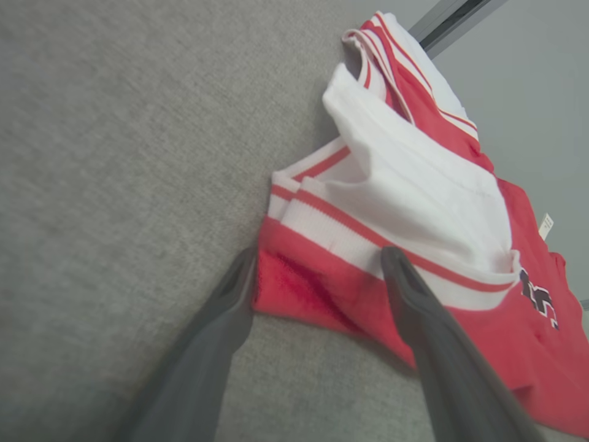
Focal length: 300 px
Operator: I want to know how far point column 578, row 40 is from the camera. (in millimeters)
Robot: 442 millimeters
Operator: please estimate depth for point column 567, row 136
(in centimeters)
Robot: 55.1 centimeters
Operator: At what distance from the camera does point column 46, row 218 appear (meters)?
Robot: 0.069 meters
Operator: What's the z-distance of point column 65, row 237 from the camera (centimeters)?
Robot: 7.0 centimeters
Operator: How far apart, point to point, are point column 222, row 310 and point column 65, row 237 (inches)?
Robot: 1.5 inches
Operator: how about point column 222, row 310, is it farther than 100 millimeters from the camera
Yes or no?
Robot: No
